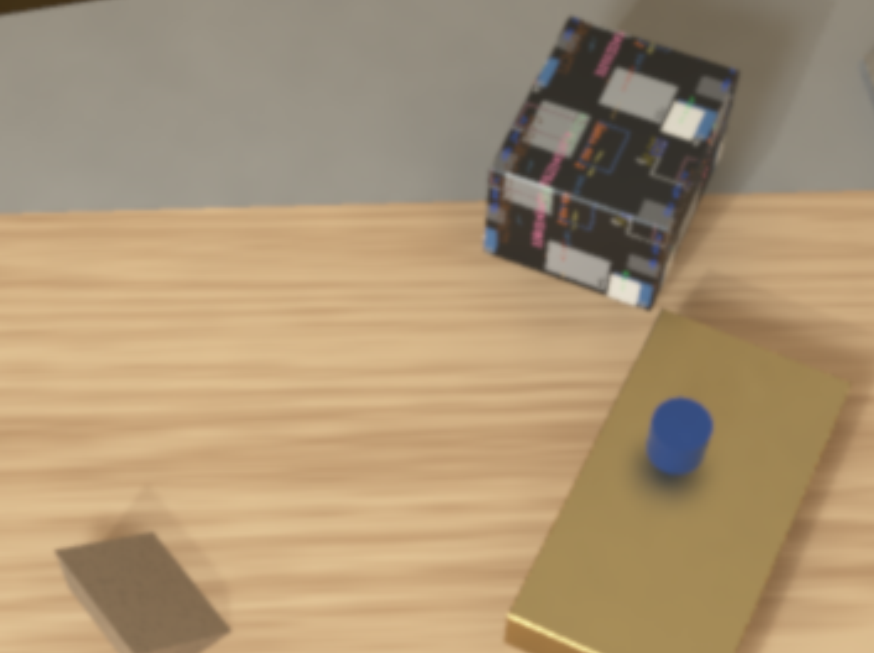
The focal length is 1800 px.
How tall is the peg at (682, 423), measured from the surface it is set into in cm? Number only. 2
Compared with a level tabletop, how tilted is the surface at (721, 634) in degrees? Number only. 0
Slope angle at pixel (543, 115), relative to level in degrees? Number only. 0
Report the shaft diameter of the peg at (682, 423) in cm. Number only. 2
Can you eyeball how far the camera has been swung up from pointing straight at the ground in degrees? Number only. 33
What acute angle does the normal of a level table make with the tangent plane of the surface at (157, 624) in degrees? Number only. 49
